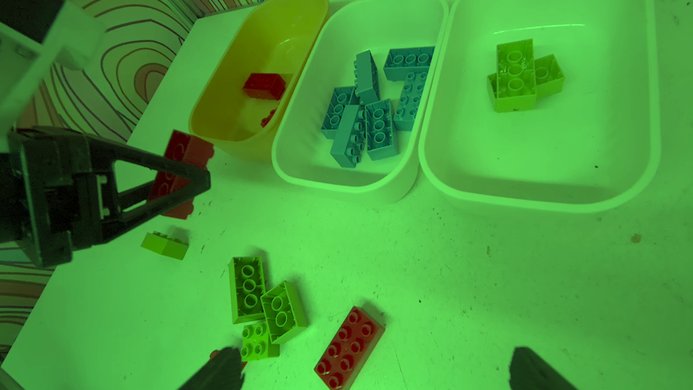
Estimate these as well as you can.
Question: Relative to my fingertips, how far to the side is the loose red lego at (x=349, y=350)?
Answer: 0.7 in left.

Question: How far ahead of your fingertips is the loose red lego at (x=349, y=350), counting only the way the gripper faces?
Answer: About 4.4 in.

